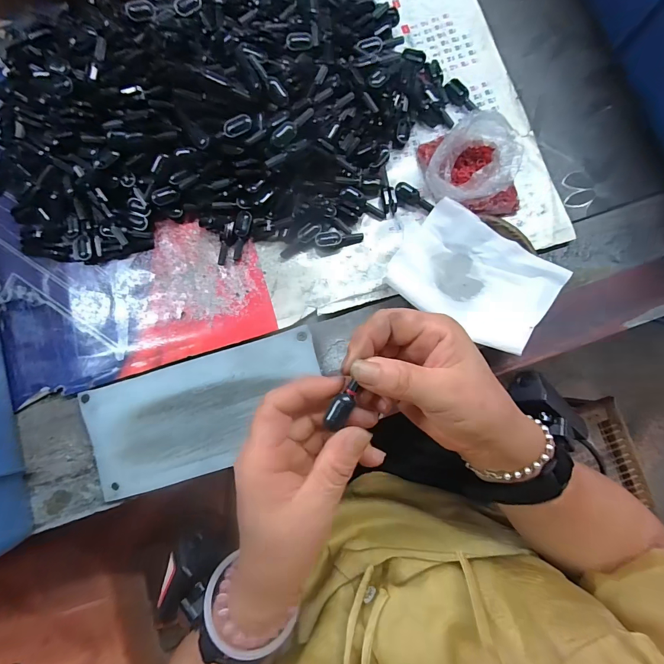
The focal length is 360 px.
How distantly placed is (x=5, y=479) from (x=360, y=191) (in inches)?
14.42

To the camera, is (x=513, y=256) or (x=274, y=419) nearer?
(x=274, y=419)

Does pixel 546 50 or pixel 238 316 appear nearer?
pixel 238 316

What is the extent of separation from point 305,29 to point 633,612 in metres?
0.50

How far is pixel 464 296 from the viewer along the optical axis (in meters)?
0.30

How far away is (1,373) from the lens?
0.29 metres

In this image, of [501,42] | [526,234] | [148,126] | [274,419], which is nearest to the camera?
[274,419]

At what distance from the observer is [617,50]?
327 mm

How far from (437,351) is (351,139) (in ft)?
0.68

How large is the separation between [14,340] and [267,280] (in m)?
0.23

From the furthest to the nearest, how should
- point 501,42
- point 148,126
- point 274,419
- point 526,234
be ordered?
point 501,42, point 526,234, point 148,126, point 274,419

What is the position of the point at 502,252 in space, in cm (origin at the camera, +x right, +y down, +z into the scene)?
(14.4, -6.7, 30.1)

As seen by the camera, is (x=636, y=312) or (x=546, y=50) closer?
(x=636, y=312)

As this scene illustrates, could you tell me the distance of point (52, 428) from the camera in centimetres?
30.4

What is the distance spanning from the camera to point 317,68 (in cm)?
31.1

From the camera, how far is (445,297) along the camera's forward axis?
30.4 centimetres

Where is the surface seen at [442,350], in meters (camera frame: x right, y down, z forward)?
(0.067, 0.011, 0.216)

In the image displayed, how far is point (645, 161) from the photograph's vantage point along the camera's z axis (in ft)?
1.08

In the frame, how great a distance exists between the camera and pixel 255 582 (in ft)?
0.67

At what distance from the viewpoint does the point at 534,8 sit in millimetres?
348

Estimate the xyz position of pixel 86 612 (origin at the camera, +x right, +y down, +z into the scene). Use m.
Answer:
(-0.309, 0.354, 0.449)

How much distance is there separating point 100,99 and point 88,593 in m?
0.55

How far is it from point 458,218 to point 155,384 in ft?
0.95
